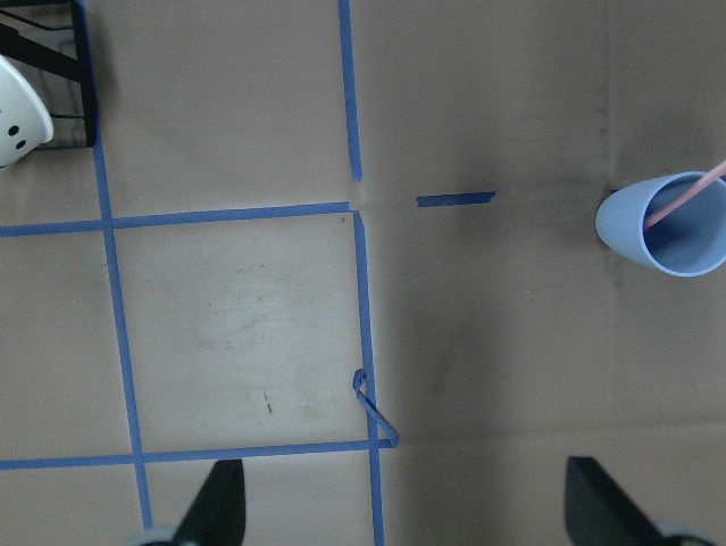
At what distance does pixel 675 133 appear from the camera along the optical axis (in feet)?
1.573

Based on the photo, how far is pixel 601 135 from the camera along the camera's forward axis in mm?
481

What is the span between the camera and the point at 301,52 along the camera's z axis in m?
0.476

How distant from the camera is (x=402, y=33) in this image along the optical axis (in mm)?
472

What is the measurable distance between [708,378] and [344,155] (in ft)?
1.369

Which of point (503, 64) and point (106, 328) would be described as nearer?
point (503, 64)

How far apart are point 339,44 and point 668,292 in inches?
15.29

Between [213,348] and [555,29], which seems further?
[213,348]

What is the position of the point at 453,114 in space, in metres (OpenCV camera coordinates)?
(0.083, -0.145, 0.481)

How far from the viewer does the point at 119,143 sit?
0.491 metres

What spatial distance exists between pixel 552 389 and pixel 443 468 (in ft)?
0.443

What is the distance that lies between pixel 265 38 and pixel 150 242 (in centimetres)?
21.8

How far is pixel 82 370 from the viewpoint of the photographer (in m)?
0.525

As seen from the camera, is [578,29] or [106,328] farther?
[106,328]

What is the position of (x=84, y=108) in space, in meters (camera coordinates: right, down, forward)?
(-0.253, -0.149, 0.479)

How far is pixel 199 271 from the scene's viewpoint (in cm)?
50.8

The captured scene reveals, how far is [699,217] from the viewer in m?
0.427

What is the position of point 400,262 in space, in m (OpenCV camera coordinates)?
(0.036, -0.010, 0.503)

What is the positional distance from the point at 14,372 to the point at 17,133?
0.262 m

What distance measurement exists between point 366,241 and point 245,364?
0.559 ft

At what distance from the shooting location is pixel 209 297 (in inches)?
20.14
